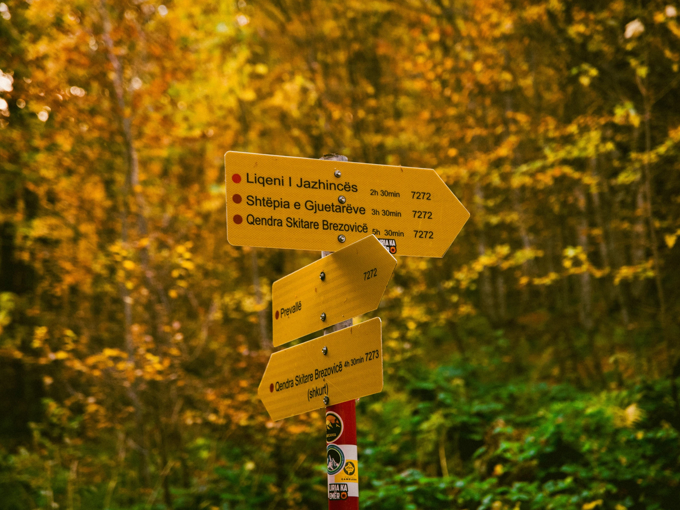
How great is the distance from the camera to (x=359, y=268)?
8.12 feet

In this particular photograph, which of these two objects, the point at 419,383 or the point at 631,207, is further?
the point at 631,207

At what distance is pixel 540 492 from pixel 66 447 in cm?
726

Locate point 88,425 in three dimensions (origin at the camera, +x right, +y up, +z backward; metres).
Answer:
(-3.90, -2.65, -9.27)

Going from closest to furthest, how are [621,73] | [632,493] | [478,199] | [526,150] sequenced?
1. [632,493]
2. [621,73]
3. [478,199]
4. [526,150]

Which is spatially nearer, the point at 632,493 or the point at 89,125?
the point at 632,493

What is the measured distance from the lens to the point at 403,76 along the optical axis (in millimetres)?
14017

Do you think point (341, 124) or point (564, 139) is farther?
point (341, 124)

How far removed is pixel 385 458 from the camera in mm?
8022

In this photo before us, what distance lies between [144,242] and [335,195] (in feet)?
16.7

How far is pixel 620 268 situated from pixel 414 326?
3.14 metres

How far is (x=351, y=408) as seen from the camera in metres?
2.53

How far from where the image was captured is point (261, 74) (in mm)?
14125

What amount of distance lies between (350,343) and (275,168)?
0.86 metres

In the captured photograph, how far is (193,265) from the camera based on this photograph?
7644 mm

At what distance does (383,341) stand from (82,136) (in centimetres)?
601

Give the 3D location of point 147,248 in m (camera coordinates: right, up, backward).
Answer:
(-2.68, 0.09, -8.31)

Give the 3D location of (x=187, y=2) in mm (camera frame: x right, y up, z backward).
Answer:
(-2958, 4886, -11533)

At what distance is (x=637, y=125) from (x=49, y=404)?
26.8ft

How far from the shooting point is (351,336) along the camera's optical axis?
2.43 meters

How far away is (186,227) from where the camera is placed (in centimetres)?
917

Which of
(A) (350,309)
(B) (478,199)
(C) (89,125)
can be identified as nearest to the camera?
(A) (350,309)

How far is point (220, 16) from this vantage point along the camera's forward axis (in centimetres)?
1222
